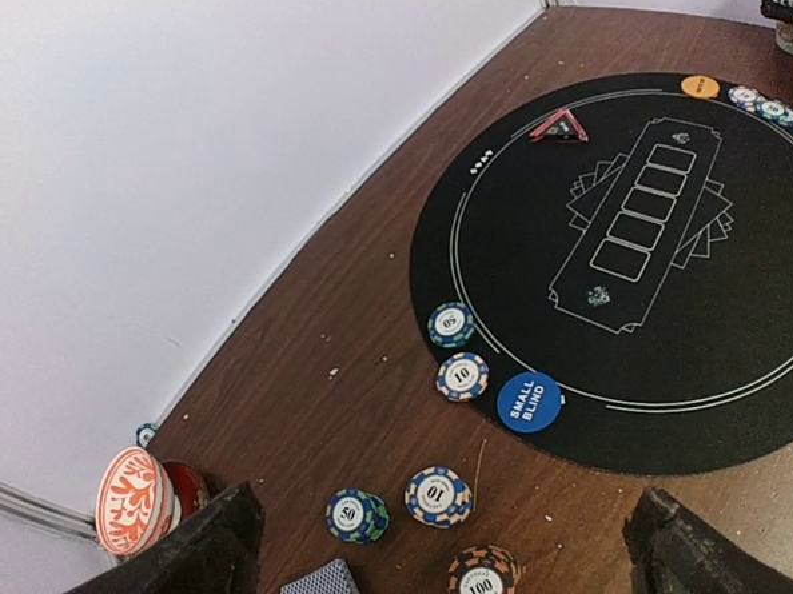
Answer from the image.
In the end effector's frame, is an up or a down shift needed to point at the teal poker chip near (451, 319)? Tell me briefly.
The gripper should go down.
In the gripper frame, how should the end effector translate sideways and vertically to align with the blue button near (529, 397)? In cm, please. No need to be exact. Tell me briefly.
Shift 6 centimeters right and 12 centimeters down.
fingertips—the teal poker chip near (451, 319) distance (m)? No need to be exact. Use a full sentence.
The gap between the jaw tips and the teal poker chip near (451, 319) is about 0.29 meters.
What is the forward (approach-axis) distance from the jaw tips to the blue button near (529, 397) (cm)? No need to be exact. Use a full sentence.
The forward offset of the blue button near (529, 397) from the gripper's fingertips along the gripper's pointing direction is 20 centimeters.
